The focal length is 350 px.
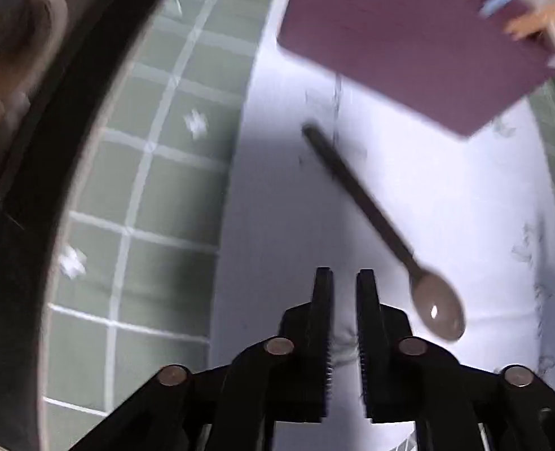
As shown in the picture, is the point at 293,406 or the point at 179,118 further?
the point at 179,118

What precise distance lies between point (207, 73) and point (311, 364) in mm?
194

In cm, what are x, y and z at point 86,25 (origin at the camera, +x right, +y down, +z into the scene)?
(-14.8, -13.6, 19.5)

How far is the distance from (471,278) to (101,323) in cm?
22.7

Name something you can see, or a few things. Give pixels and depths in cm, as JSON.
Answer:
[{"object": "holder", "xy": [408, 31], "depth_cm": 17.8}]

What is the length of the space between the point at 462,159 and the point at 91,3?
319 millimetres

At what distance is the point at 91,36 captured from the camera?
196mm

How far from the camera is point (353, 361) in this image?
176 mm

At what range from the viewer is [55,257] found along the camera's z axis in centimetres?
15.3

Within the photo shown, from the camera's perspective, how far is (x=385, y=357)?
3.14 inches

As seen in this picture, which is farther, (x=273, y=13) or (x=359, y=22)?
(x=273, y=13)

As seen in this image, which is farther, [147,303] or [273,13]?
[273,13]

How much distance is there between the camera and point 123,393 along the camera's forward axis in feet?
0.475

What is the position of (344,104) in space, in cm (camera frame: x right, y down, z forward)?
(4.6, -8.6, 23.2)

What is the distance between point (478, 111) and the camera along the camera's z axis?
8.53 inches

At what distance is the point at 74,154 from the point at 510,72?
276mm

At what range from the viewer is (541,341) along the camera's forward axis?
0.203 m

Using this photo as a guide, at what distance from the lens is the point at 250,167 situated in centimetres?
19.9
